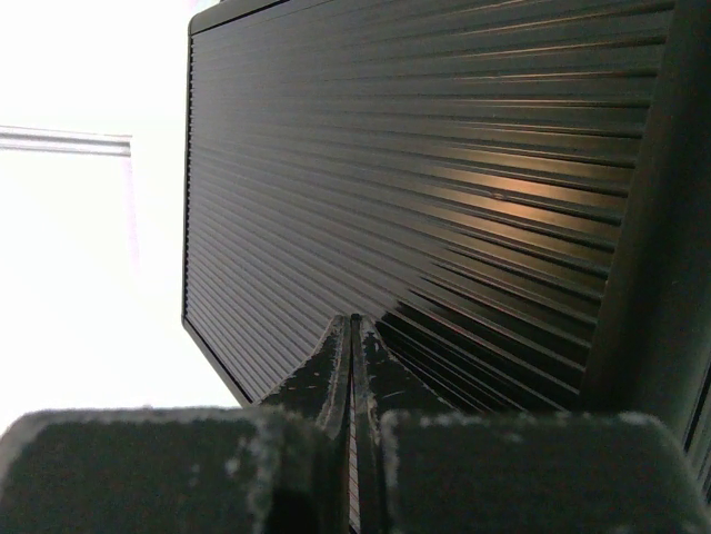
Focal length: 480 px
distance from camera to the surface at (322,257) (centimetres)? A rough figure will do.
17
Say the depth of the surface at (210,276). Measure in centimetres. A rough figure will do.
28
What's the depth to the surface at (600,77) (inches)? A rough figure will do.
3
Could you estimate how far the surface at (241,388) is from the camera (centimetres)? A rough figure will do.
25
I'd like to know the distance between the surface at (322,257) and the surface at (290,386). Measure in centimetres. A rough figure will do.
9
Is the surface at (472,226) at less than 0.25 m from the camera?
Yep
